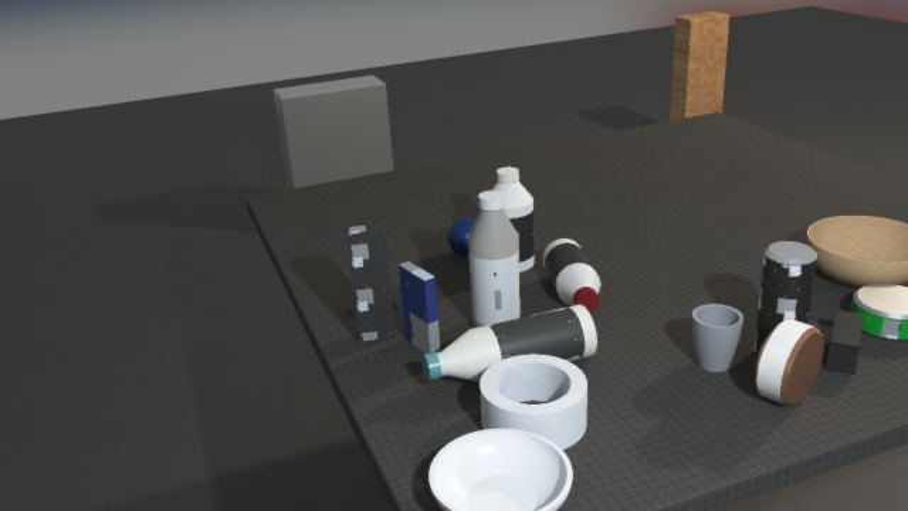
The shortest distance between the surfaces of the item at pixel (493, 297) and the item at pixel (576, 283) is 5.7 cm.
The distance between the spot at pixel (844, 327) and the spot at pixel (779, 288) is 10.6 cm.
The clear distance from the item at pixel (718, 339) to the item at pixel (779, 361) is 4.4 cm.
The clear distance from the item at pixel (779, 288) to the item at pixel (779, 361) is 1.1 cm.
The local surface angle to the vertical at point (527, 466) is 56 deg.
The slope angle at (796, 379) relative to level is 90 deg.
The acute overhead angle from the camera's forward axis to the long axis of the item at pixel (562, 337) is 72 deg.
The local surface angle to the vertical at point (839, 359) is 0 deg.
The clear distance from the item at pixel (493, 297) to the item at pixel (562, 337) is 4.6 cm.
